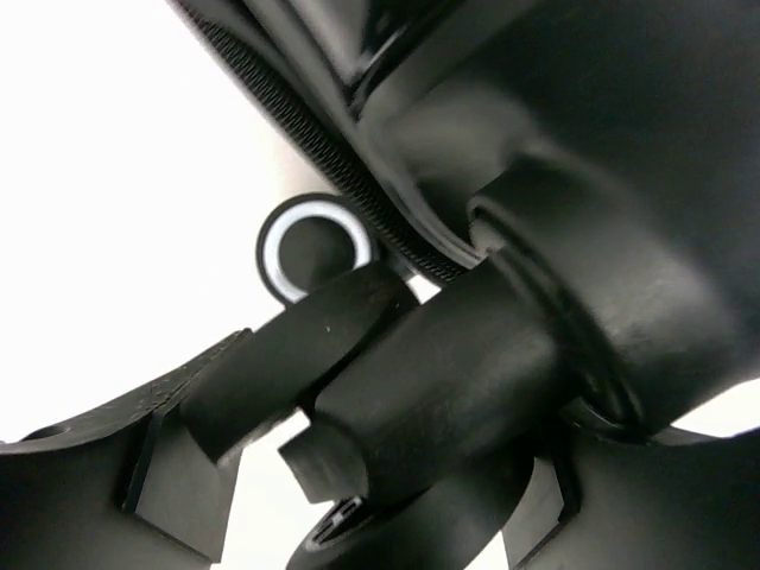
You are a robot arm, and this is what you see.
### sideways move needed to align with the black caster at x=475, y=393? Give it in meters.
right 0.021

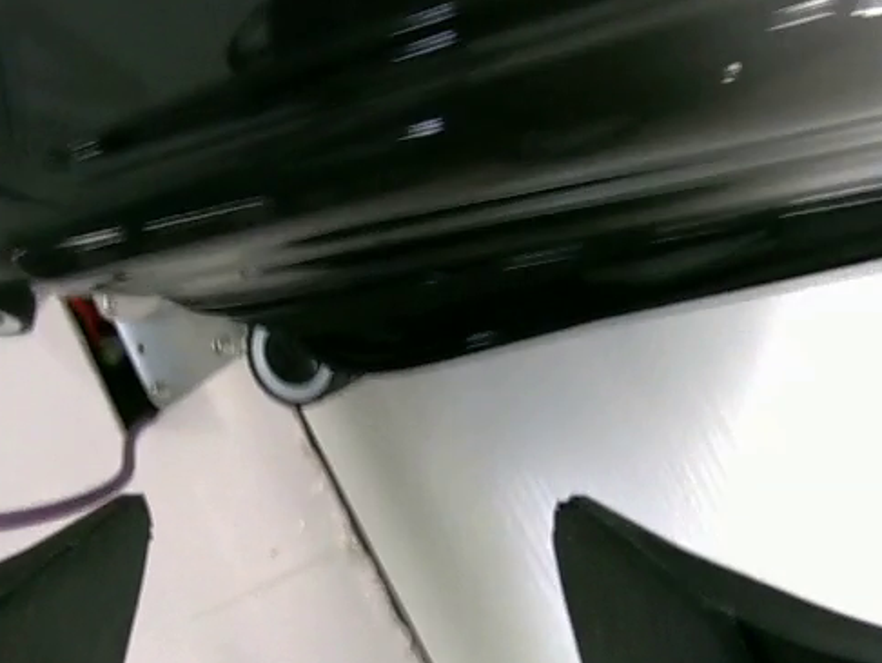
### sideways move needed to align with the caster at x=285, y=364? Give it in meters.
left 0.035

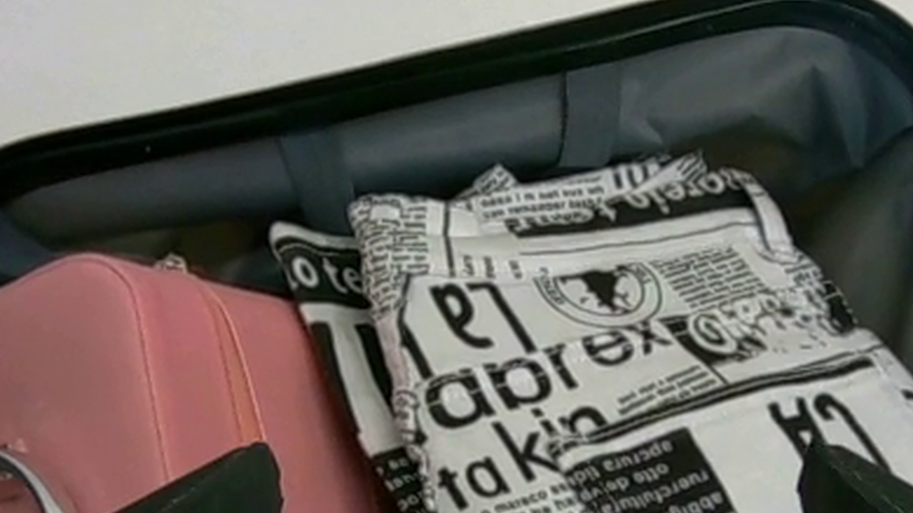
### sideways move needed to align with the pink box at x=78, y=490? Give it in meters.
left 0.137

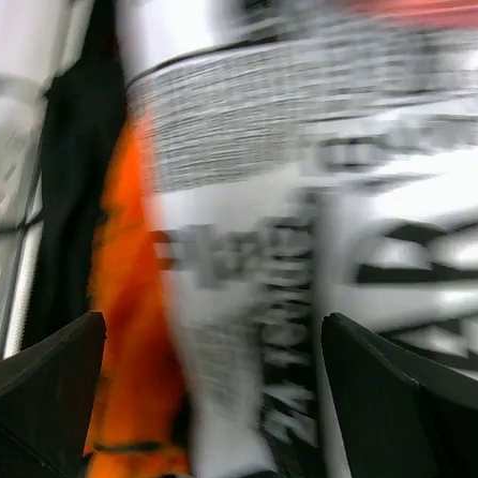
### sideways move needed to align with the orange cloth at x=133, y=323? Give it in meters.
left 0.033

